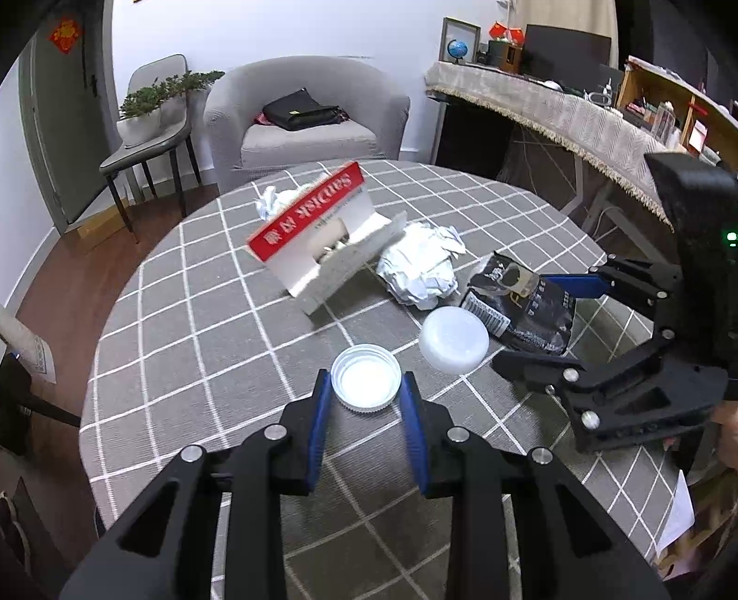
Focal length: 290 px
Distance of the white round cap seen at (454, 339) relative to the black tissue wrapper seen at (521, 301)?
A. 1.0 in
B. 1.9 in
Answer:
B
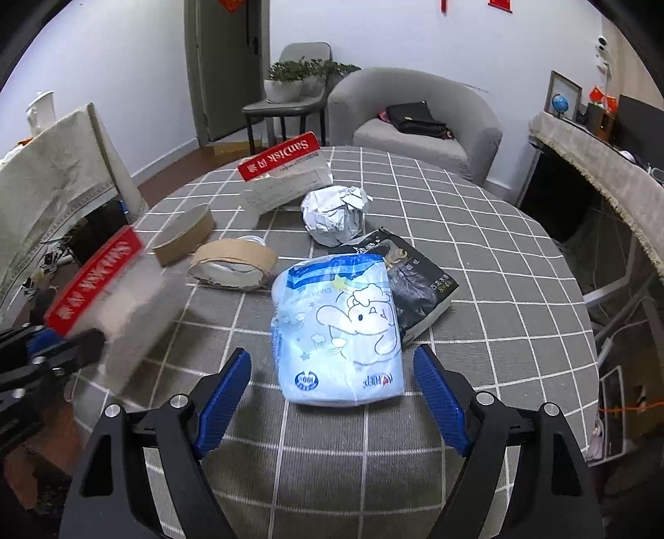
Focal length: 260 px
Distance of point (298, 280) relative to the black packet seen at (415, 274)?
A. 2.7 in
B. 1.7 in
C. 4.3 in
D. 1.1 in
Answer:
A
